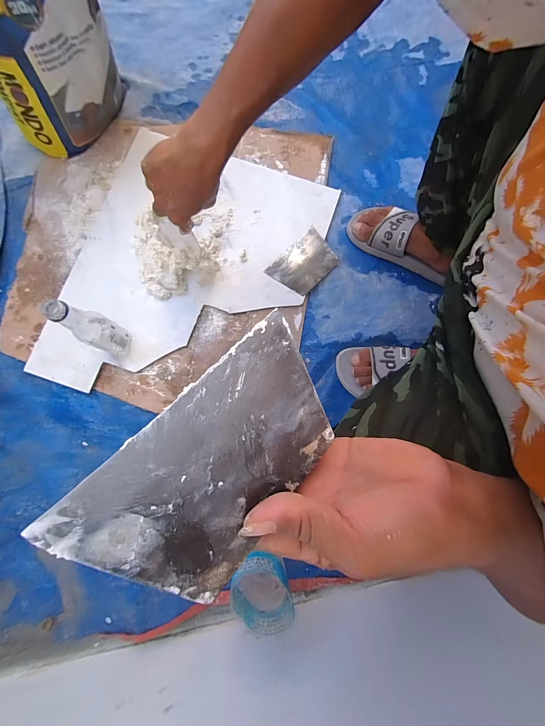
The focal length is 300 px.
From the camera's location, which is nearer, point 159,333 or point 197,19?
point 159,333

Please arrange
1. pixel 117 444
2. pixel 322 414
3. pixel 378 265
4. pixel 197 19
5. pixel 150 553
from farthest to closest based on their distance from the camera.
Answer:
pixel 197 19
pixel 378 265
pixel 117 444
pixel 322 414
pixel 150 553

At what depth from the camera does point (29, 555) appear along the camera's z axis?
0.569m

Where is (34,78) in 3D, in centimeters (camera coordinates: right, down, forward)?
(-44.1, -52.9, 54.8)

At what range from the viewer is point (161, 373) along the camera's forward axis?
60.7 centimetres

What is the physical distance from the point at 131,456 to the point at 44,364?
0.622 metres

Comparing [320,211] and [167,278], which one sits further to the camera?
[320,211]

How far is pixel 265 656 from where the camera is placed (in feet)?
1.597

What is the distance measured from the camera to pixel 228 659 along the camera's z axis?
481mm

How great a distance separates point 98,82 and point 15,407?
687mm

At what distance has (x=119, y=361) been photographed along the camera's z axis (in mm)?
602

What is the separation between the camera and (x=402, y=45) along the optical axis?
0.797 m

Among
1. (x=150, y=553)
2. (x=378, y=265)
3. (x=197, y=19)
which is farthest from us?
(x=197, y=19)

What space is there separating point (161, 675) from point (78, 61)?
42.58 inches

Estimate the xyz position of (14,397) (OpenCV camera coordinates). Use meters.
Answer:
(-0.506, 0.068, 0.581)

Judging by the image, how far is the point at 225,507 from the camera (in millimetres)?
152

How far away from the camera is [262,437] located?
6.36 inches

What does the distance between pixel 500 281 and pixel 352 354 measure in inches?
13.14

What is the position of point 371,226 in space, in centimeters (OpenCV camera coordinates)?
(21.4, -29.7, 64.1)

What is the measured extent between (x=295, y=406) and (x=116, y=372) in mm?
551

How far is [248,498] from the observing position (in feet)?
0.524

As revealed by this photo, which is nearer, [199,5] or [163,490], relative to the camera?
[163,490]

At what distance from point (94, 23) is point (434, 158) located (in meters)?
0.674
